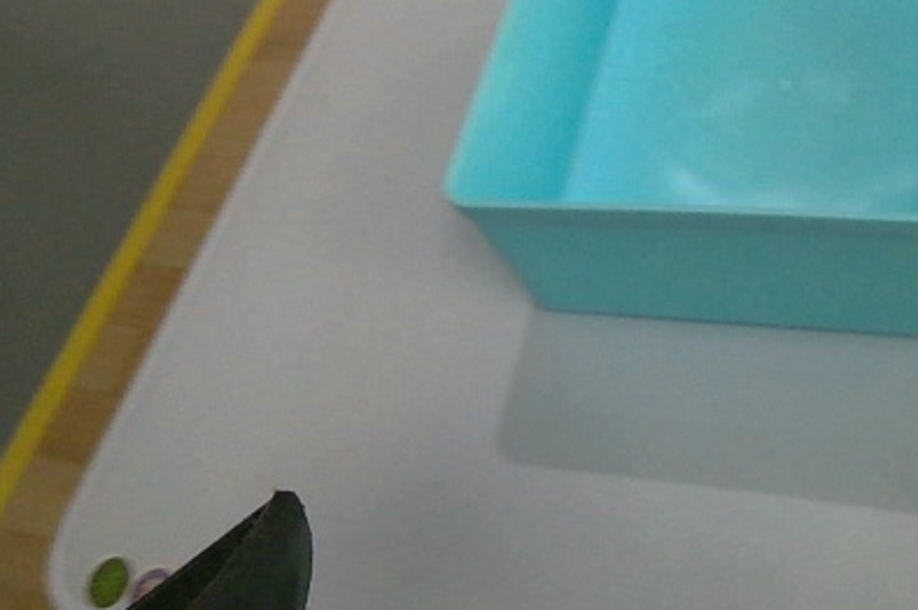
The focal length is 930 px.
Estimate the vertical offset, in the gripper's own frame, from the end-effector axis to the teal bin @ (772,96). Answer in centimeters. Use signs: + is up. -6.9
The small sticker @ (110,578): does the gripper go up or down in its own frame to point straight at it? down
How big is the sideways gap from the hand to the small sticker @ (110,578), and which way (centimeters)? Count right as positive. -24.3
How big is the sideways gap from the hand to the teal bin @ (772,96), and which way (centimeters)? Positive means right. +9.0
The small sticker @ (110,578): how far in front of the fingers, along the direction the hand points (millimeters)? 256
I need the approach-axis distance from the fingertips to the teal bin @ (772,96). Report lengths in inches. 16.5
